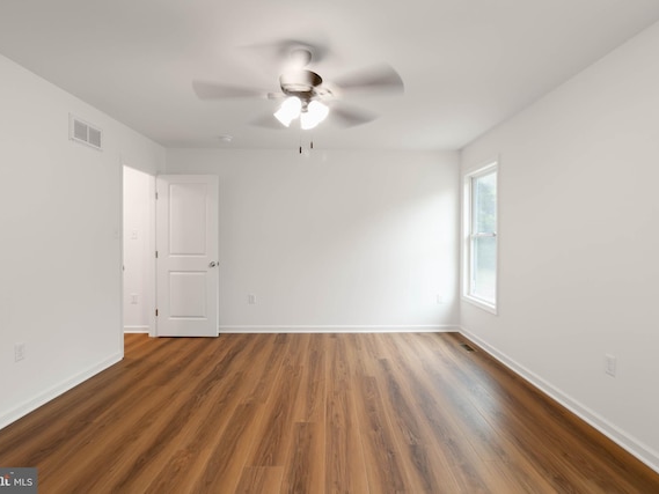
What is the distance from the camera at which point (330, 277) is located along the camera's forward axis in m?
4.73

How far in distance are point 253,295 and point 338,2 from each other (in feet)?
12.1

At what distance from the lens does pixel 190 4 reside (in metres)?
1.76

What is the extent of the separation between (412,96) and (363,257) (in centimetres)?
232

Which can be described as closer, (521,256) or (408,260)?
(521,256)

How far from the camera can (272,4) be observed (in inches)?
69.1

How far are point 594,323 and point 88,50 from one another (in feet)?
12.5

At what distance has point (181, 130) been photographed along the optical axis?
383cm

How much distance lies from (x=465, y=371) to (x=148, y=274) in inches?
155

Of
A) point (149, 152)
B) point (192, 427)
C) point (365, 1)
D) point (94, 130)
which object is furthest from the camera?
point (149, 152)

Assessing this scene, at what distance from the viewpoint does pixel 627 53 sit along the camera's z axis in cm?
211

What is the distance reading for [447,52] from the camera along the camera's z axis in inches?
87.6

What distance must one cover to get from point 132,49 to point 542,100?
3129 mm

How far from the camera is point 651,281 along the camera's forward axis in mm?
1964

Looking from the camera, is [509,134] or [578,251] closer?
[578,251]

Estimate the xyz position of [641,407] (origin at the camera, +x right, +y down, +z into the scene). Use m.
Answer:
(1.81, 0.94, 2.01)

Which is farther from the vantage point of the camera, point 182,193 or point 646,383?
point 182,193

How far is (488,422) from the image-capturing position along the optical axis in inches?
93.6

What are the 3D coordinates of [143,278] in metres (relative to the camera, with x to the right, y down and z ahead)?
(-2.50, 0.42, 4.60)

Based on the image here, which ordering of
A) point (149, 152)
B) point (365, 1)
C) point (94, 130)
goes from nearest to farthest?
point (365, 1) < point (94, 130) < point (149, 152)

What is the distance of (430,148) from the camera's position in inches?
182

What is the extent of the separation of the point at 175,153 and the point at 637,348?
5062mm

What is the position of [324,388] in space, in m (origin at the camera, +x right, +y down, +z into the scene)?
(-0.04, 1.20, 2.93)
